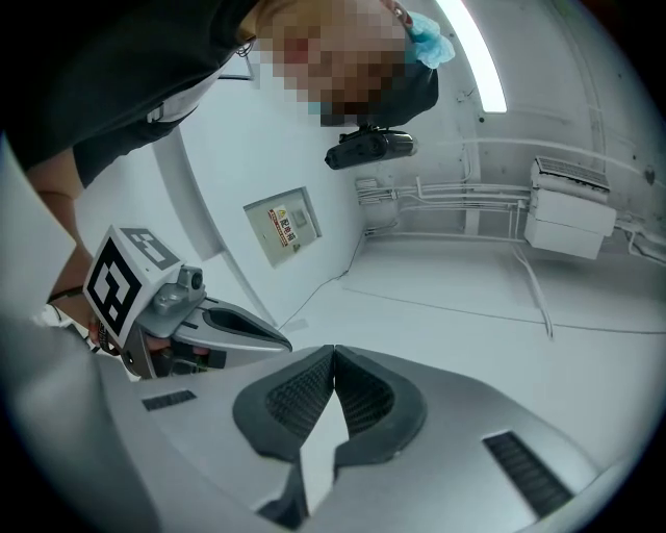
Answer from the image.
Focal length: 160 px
camera range to the spot at column 339, row 308	1.31 m
d(the spot at column 191, row 248, the spot at column 459, row 183)	2.31 m
distance camera to the spot at column 191, row 248	0.76 m
excess range of the spot at column 402, row 236 relative to the spot at column 347, row 313	0.62 m
Euclidean the spot at column 347, row 313–the spot at column 435, row 183	1.62 m
the spot at column 415, row 253 to the spot at column 339, row 308 dist	1.09 m
the spot at column 415, row 253 depth from viewpoint	1.69 m
